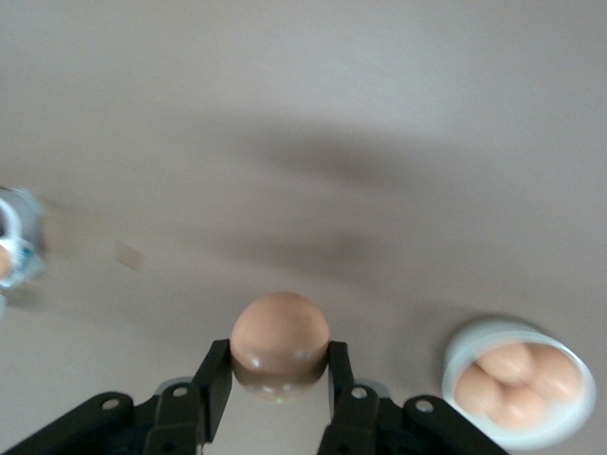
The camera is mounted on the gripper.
Query: Could you tell me the width of the brown egg in centimeters? Leave out the unit.
Result: 3.9
Query: I'd like the distance from the camera to the round white bowl. (in centimeters) Leave out the unit.
Result: 33.4
